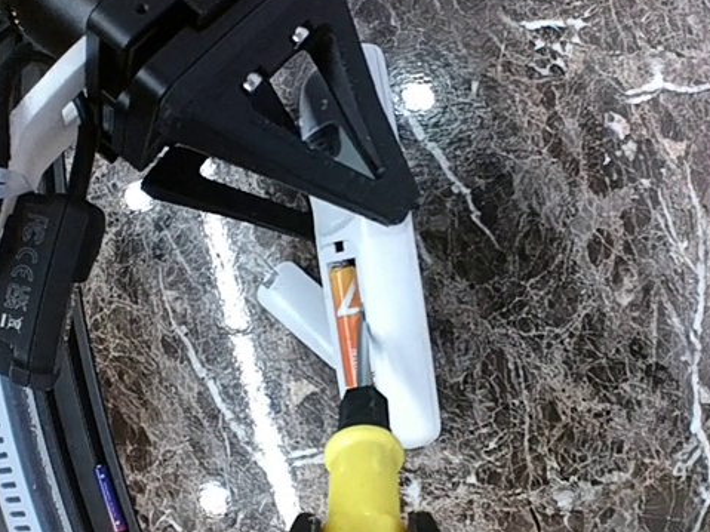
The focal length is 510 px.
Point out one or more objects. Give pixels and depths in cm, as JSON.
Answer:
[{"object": "screwdriver", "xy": [362, 498], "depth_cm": 9.4}]

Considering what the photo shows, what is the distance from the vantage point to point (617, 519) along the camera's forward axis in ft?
0.74

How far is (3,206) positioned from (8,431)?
0.26 meters

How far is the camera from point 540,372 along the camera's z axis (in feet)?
0.79

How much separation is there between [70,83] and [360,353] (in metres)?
0.12

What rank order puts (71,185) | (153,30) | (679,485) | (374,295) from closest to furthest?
(153,30) → (71,185) → (374,295) → (679,485)

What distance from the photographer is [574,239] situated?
0.24m

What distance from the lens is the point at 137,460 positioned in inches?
10.56

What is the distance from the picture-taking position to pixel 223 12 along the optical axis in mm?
115

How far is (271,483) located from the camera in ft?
0.84

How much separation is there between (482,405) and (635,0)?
0.26 metres

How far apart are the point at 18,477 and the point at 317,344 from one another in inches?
9.51

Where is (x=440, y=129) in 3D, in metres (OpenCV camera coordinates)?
(0.045, -0.072, 0.260)

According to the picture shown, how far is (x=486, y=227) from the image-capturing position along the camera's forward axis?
252 millimetres

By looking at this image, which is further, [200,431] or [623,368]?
[200,431]

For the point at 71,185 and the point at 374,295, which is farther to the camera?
the point at 374,295

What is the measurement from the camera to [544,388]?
9.42 inches

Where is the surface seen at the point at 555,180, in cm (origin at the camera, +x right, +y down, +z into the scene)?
(10.4, -4.5, 24.8)
